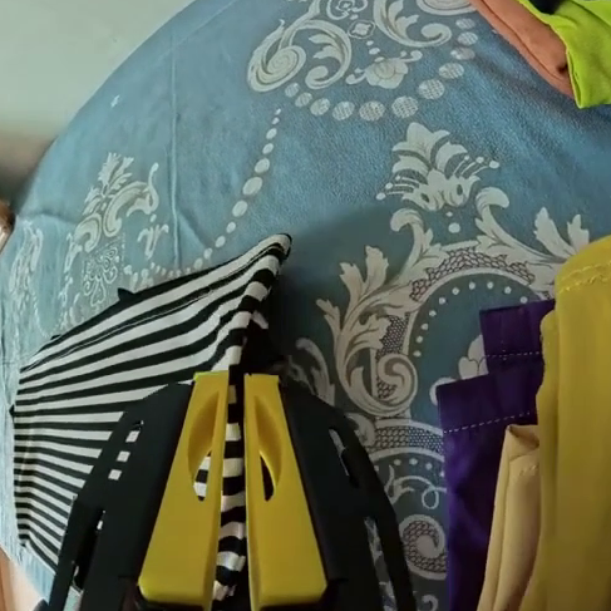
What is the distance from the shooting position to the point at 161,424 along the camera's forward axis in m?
0.084

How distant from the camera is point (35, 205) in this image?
2.158 feet

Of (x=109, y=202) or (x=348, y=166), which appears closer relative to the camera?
(x=348, y=166)

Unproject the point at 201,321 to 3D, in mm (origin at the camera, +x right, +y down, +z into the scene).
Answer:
(-79, 11, 261)

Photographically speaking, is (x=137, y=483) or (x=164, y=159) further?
(x=164, y=159)

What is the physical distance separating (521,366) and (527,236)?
0.074 m

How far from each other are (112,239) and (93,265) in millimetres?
51

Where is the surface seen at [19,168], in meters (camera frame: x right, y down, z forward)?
(-0.752, -0.432, 0.748)

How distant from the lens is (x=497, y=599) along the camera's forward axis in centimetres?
10.7

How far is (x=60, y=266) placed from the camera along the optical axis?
492 mm

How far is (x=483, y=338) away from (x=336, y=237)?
0.111 meters

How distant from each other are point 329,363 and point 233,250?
127 mm

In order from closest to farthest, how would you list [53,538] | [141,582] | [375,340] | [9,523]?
[141,582] → [375,340] → [53,538] → [9,523]

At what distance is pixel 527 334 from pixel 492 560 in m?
0.102

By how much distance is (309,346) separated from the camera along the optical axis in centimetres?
22.3

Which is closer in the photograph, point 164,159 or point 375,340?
point 375,340

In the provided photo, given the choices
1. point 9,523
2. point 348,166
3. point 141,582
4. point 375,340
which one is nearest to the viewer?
point 141,582

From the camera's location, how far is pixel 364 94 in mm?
254

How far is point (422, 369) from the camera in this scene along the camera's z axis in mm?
185

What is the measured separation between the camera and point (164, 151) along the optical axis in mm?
384

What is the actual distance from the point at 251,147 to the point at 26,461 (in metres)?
0.561

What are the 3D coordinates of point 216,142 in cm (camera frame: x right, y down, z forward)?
(-8.1, -16.6, 33.4)

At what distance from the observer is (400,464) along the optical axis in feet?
0.571
